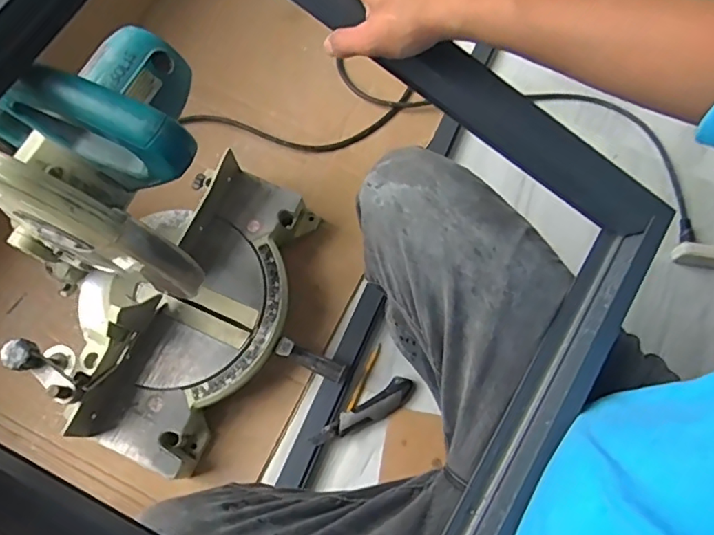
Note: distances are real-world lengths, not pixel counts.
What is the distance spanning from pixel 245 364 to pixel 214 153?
15.21 inches

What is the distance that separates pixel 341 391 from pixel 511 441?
15.33 inches

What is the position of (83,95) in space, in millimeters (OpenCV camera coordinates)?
(-211, -133, 418)

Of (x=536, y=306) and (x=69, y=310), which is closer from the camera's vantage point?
(x=536, y=306)

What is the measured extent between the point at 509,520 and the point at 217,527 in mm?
237

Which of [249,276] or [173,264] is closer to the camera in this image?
[173,264]

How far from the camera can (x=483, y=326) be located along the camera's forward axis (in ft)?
1.615

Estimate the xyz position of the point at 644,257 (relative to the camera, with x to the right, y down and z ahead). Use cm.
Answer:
(25.2, -0.9, 47.9)

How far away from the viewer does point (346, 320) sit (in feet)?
2.950

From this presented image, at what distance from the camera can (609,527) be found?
327mm

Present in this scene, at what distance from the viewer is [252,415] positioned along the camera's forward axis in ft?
2.754

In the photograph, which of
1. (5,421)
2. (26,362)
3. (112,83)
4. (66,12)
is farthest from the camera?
(5,421)

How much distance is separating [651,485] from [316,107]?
0.835 meters

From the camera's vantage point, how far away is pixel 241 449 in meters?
0.834

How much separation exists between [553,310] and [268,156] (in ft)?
2.043

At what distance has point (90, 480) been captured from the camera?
2.646ft

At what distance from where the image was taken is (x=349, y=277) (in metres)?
0.916

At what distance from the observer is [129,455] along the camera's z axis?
0.756 meters

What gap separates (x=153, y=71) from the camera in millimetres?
566

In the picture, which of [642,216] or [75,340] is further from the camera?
[75,340]

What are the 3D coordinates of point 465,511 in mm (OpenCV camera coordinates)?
(92, 207, 463)

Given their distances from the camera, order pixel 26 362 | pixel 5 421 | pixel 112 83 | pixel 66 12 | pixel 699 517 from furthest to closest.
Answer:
pixel 5 421 > pixel 26 362 > pixel 112 83 > pixel 66 12 > pixel 699 517

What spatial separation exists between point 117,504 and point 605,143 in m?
0.985
